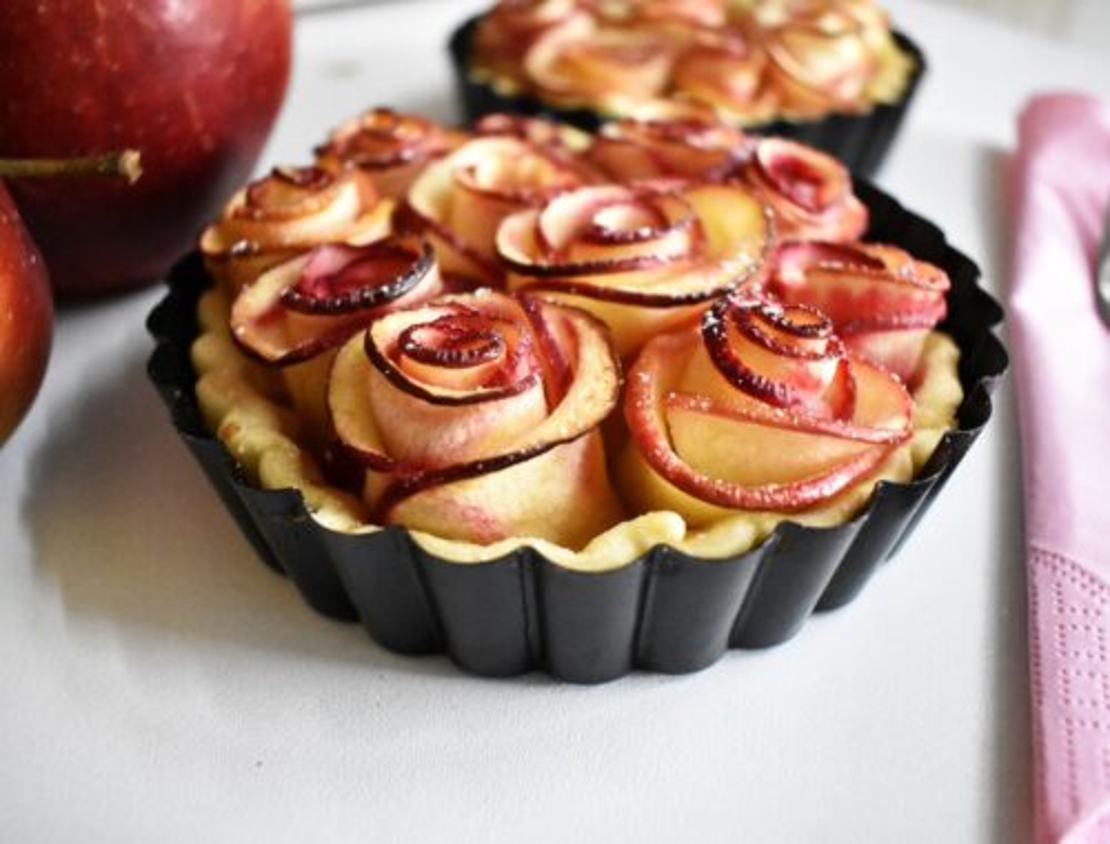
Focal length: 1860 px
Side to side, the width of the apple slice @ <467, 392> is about 38 mm.
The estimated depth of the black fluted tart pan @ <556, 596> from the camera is 247 mm.
